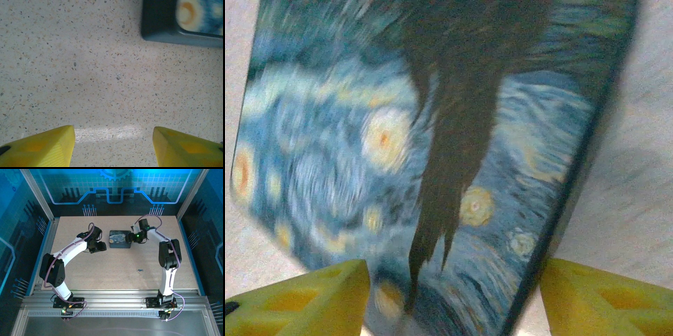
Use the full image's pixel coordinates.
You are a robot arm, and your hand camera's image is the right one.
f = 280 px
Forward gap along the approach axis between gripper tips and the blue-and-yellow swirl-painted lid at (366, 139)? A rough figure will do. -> 29 mm
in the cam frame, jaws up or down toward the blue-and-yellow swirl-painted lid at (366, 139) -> up
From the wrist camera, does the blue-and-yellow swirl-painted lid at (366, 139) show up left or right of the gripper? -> left
